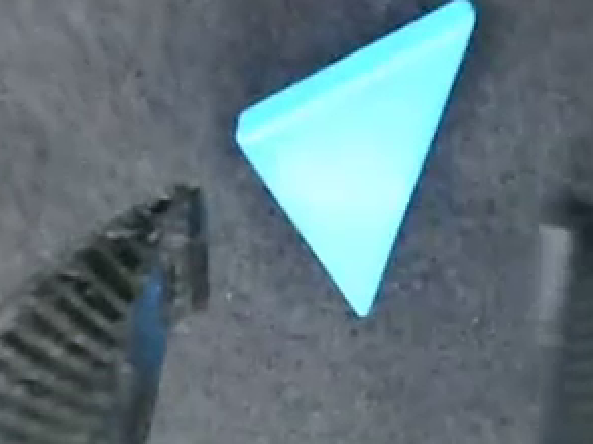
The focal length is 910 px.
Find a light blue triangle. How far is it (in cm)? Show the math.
Location: (356, 144)
Opposite edges: (261, 101), (424, 161)
Size in the image = √((424 - 261)² + (161 - 101)²) = 174 px
Real size ≈ 2.3 cm
Depth = focal length × real size / size in the image = 910 × 2.3 / 174 = 12.0 cm
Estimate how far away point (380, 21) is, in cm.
11.8
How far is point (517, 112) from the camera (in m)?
0.12
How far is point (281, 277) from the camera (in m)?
0.14
